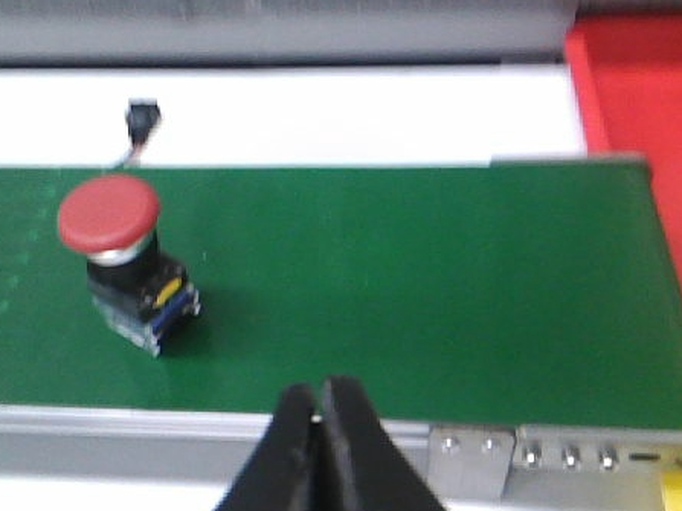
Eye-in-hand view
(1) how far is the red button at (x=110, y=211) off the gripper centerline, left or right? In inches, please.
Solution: 3.3 inches left.
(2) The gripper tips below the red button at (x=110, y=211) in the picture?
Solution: Yep.
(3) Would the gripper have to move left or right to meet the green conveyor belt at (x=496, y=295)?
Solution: Right.
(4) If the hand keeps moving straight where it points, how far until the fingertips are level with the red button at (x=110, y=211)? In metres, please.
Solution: 0.178 metres.
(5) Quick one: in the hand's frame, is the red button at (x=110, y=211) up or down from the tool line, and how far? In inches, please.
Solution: 0.9 inches down.
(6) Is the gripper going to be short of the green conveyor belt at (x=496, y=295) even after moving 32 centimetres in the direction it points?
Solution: Nope.
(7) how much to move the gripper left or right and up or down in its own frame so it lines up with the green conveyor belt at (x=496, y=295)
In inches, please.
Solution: 3.0 inches right; 2.8 inches down.
